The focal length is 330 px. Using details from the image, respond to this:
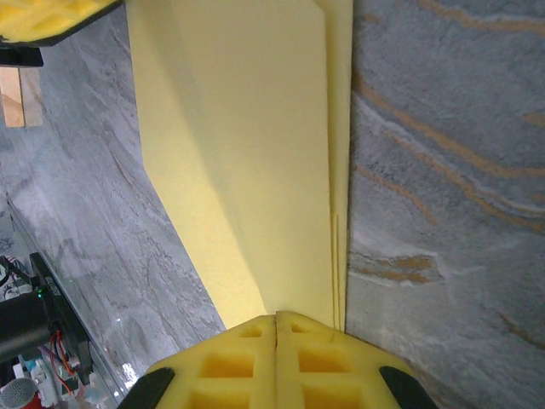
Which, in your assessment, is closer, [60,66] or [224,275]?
[224,275]

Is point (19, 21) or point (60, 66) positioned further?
point (60, 66)

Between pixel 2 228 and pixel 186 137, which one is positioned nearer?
pixel 186 137

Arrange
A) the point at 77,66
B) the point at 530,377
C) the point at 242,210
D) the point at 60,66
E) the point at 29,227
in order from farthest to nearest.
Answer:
the point at 29,227 → the point at 60,66 → the point at 77,66 → the point at 242,210 → the point at 530,377

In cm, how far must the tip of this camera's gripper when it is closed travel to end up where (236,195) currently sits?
4.0

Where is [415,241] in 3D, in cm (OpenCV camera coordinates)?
(2.6, 0.7, 6.2)

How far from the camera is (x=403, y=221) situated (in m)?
0.063

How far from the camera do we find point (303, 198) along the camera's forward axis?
0.077 m

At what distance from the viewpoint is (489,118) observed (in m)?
0.049

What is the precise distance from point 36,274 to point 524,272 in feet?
1.731

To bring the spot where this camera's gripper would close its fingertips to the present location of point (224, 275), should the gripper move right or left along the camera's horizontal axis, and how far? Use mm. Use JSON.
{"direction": "left", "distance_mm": 17}

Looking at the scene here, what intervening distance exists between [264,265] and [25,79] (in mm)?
294

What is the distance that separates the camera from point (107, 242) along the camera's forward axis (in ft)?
0.667

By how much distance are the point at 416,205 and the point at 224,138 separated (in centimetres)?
5.5

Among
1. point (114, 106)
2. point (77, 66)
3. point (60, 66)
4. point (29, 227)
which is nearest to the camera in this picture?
point (114, 106)

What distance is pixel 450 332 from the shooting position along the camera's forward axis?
6.1cm

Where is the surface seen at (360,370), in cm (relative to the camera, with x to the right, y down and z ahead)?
(1.7, 3.2, 6.3)

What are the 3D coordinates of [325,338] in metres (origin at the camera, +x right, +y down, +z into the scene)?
(0.012, 0.030, 0.075)

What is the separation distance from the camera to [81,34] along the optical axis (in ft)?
0.527

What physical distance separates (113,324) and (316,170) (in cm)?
22.5

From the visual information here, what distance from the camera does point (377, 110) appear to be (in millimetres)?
62

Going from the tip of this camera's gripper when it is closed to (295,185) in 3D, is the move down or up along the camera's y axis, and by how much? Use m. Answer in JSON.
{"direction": "up", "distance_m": 0.040}

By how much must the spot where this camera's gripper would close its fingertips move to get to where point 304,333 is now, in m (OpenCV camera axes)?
(0.006, -0.005, -0.014)

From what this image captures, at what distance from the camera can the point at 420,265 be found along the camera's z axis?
6.2 cm

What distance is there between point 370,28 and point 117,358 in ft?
0.910

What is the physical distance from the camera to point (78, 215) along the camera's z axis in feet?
0.791
